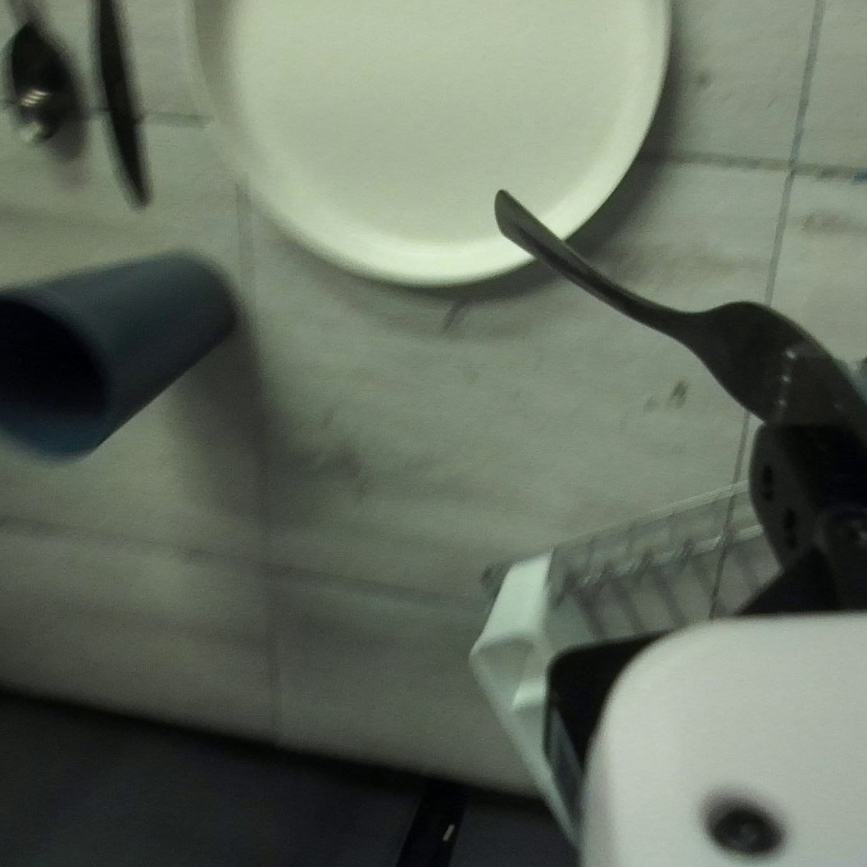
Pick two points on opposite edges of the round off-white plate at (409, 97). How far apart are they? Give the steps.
True span ≈ 23.4 cm
Opposite edges: (217, 133), (645, 133)
Span in the image = 645 - 217 = 428 px
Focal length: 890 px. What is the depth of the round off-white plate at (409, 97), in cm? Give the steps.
Depth = focal length * true span / span in the image = 890 * 23.4 / 428 = 48.7 cm
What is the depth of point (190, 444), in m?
0.603
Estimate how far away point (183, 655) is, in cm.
68.3
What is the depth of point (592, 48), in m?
0.451
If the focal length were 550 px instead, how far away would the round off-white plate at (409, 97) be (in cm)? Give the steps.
Depth = focal length * true span / span in the image = 550 * 23.4 / 428 = 30.1 cm
